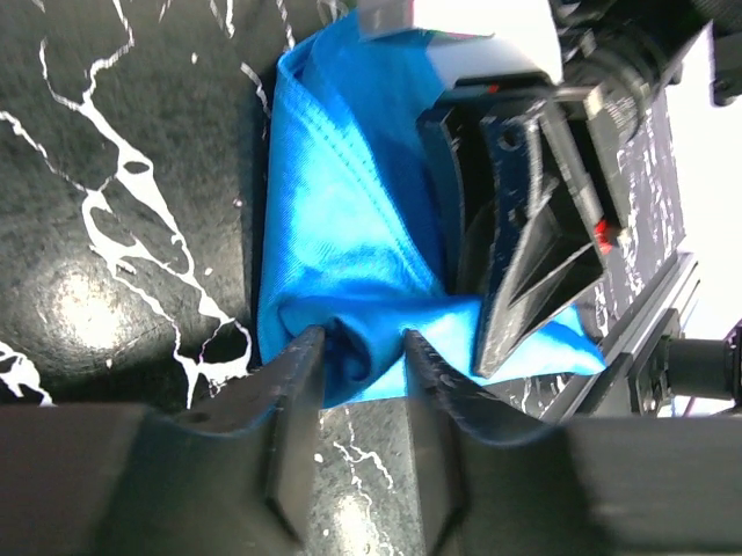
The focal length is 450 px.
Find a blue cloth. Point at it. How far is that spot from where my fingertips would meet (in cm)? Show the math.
Where the fingertips would meet: at (366, 341), depth: about 14.9 cm
Blue cloth: at (354, 261), depth: about 18.3 cm
Forward = object depth - fingertip depth = 18.3 - 14.9 = 3.4 cm
Right of the fingertips: about -0.6 cm
Down from the fingertips: about -2.8 cm
Distance = sqrt(forward^2 + right^2 + down^2) = sqrt(3.4^2 + (-0.6)^2 + (-2.8)^2) = 4.4 cm
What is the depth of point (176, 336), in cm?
14.0
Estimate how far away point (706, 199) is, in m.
0.658
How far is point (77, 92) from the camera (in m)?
0.124
